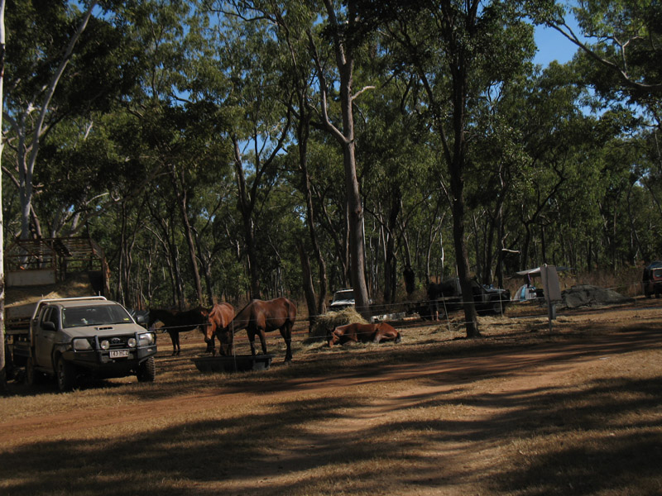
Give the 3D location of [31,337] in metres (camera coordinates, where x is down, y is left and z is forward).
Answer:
(2.03, 6.79, 14.25)

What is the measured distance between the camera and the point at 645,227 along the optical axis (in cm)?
7275

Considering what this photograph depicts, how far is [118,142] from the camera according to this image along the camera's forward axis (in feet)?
91.1

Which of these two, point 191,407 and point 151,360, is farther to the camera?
point 151,360

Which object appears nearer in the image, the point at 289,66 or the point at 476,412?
the point at 476,412

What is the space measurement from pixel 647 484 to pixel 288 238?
59634 millimetres

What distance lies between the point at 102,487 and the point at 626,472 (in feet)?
15.0

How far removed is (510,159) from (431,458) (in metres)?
16.8

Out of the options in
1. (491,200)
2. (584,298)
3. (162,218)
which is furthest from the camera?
(162,218)

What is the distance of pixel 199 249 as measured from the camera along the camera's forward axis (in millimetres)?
46625

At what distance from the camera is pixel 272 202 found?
53.1 m

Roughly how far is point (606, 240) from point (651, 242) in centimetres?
645

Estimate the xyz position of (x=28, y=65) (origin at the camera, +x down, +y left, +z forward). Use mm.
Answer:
(-6623, 10978, 22844)

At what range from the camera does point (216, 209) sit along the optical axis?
161 feet

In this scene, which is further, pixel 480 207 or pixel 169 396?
pixel 480 207

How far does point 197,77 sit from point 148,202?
41.5ft

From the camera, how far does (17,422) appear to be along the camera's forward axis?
10102 millimetres

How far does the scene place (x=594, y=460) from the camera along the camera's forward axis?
539cm

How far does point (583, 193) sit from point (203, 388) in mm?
37153

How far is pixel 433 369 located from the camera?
12.8 meters

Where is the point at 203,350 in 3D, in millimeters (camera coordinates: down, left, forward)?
(3512, 4358, 21453)

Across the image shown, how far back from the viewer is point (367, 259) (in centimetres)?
6738

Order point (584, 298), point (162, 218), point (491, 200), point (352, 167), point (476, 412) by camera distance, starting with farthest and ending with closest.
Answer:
point (162, 218) → point (491, 200) → point (584, 298) → point (352, 167) → point (476, 412)
